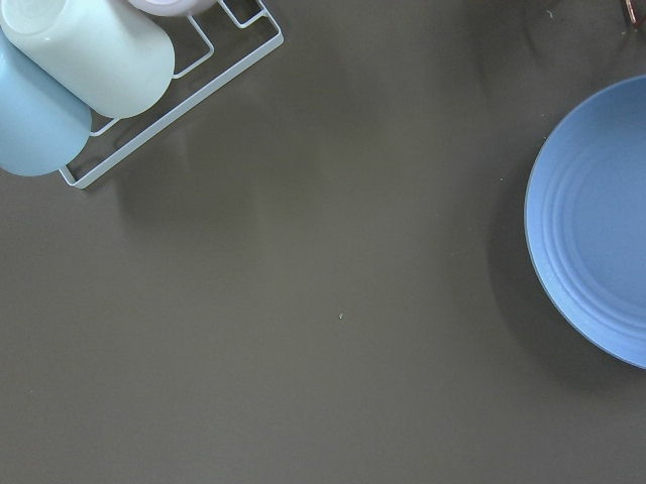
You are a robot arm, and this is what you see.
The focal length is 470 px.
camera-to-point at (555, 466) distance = 35.9 centimetres
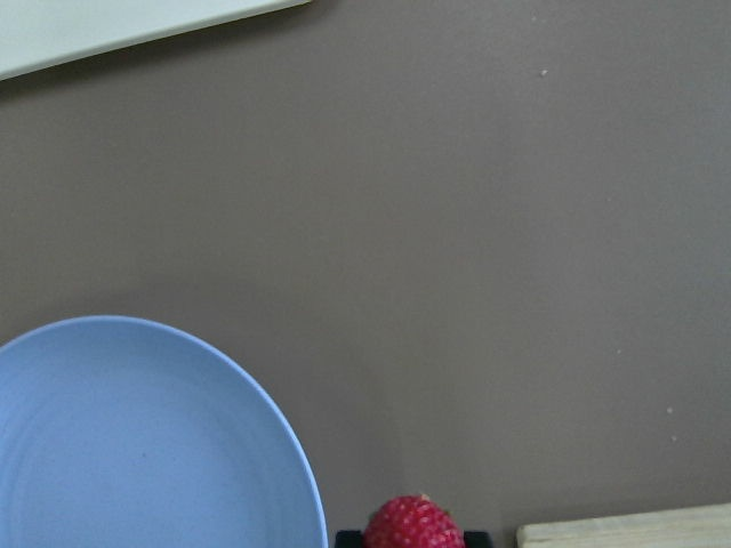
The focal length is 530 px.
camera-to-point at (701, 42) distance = 25.9 centimetres
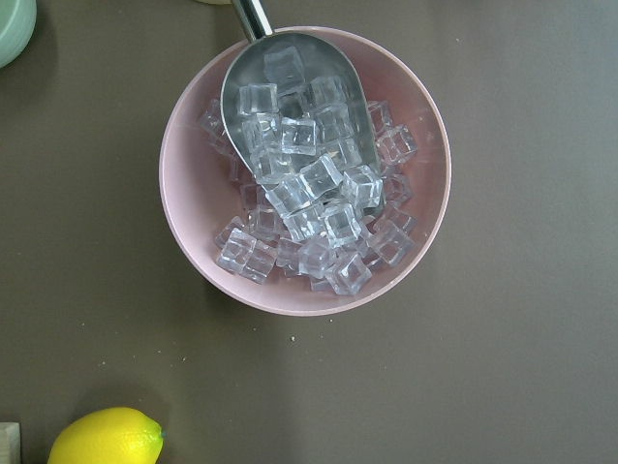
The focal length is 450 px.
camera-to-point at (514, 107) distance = 40.0 centimetres
